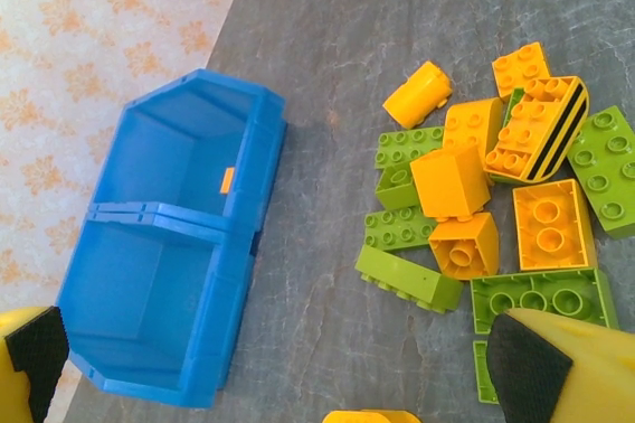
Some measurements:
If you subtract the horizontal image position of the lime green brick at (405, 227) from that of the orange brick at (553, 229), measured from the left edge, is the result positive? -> yes
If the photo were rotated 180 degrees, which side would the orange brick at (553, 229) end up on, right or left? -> left
